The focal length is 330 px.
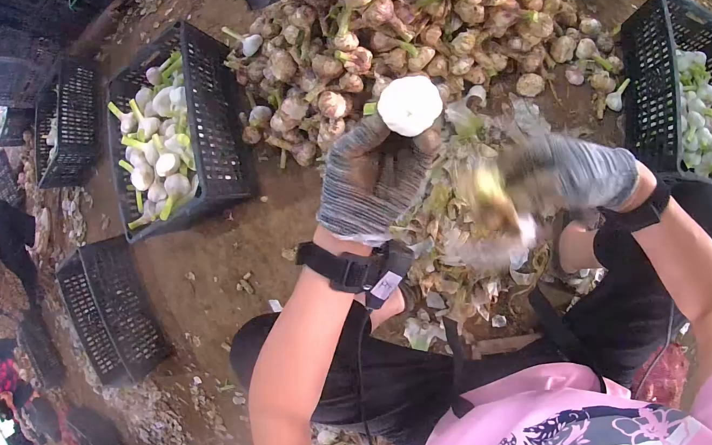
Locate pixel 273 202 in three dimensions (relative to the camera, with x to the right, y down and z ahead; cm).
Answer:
(-20.2, -5.0, 79.5)

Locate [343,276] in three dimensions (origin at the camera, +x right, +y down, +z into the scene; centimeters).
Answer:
(-1.2, 4.8, 29.1)

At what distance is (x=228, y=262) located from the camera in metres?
0.839

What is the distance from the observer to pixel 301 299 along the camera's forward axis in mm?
289

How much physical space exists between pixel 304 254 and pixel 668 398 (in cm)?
79.7

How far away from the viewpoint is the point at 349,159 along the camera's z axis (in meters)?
0.261

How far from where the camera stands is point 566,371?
344 mm

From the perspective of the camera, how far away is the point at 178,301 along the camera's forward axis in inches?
35.85

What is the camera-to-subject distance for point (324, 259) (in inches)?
11.55

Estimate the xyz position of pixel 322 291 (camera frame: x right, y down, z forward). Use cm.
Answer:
(-3.1, 6.0, 29.0)

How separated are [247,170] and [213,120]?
15.2cm

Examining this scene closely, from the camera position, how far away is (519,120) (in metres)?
0.651

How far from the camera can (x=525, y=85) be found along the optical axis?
60.1 centimetres

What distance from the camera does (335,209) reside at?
0.280 metres
